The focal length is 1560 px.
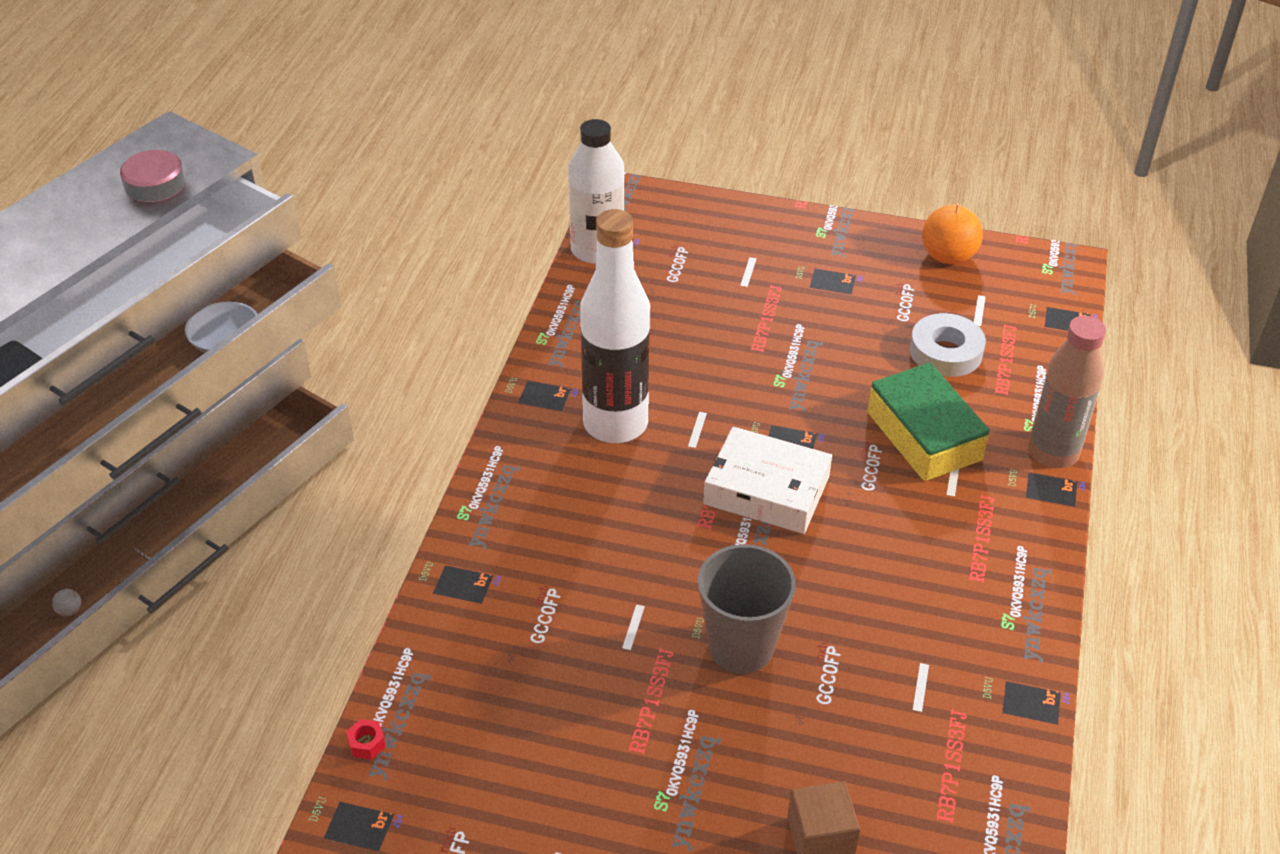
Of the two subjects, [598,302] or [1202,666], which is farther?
[1202,666]

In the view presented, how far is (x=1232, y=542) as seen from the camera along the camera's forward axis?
2.432 m

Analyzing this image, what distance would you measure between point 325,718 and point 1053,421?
1220mm

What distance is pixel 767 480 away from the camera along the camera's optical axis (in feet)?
4.435

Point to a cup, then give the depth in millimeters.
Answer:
(744, 594), 1258 millimeters

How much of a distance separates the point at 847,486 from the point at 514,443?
0.994 feet

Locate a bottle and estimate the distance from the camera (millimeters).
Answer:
(615, 337), 1332 millimeters

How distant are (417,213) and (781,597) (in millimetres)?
1935

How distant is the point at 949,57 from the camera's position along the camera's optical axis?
134.35 inches

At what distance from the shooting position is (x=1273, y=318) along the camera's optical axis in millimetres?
2640

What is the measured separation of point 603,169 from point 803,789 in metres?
0.672

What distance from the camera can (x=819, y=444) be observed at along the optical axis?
1.424m

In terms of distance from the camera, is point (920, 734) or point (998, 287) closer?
point (920, 734)

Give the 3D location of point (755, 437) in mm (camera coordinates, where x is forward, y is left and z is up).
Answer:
(1388, -103, -9)

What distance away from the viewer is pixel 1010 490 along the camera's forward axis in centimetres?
138.5

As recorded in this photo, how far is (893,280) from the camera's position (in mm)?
1589

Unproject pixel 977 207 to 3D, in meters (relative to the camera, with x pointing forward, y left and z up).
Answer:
(3.033, -0.655, 0.426)

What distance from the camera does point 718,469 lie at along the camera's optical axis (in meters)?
1.360
